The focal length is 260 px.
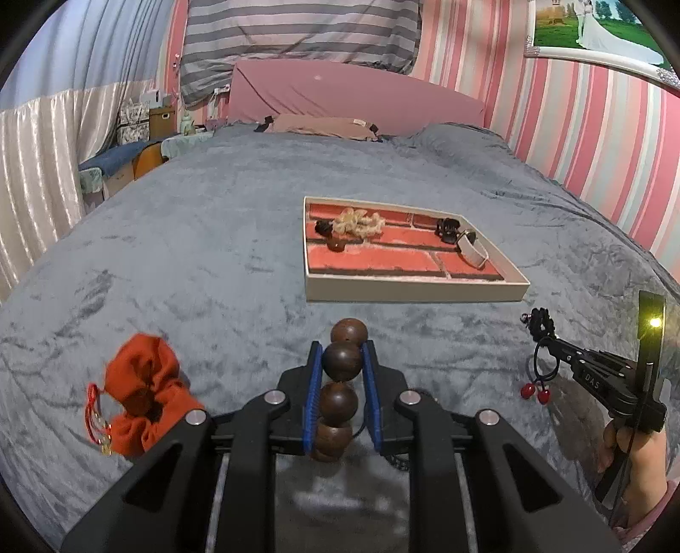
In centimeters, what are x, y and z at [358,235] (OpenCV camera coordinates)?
(2.8, -7.1, 41.7)

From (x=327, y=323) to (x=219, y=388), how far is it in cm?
12.4

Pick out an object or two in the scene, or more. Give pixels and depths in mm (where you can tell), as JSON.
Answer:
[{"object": "cream jewelry tray", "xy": [408, 291], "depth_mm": 295}, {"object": "brown wooden bead bracelet", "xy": [340, 383]}, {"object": "orange scrunchie", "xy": [142, 395], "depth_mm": 129}, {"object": "dark clip", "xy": [446, 225], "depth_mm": 453}, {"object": "beige scrunchie", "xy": [359, 223], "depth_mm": 429}, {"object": "red cord bracelet", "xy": [95, 414]}]

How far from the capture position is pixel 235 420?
6.1 cm

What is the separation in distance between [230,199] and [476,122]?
210.3cm

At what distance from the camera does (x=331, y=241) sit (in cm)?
38.1

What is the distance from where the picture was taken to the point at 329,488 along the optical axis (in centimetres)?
13.8

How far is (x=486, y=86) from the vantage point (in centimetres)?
153.2

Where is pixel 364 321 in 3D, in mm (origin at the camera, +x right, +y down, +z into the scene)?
(24, 44, 271)

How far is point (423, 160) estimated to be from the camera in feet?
3.931

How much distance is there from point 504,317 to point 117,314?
1.595ft

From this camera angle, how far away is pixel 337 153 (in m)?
0.959

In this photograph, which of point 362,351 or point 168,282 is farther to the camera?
point 168,282

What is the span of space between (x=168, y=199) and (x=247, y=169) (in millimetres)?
271

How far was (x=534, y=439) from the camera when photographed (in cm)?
16.7

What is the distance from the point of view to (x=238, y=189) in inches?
21.15

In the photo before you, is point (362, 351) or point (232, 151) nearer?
point (362, 351)
